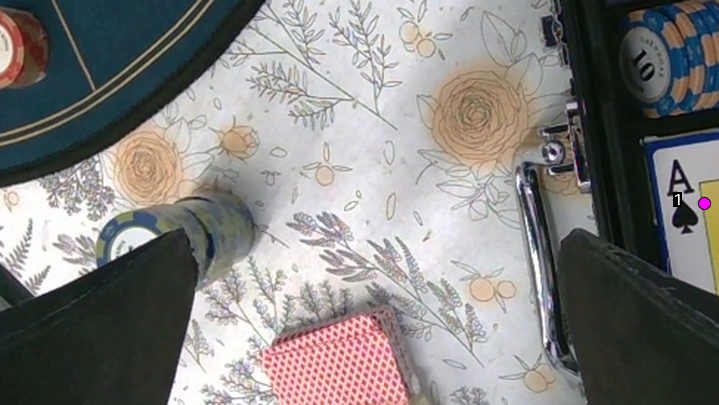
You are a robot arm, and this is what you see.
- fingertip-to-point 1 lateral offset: 12.1cm right
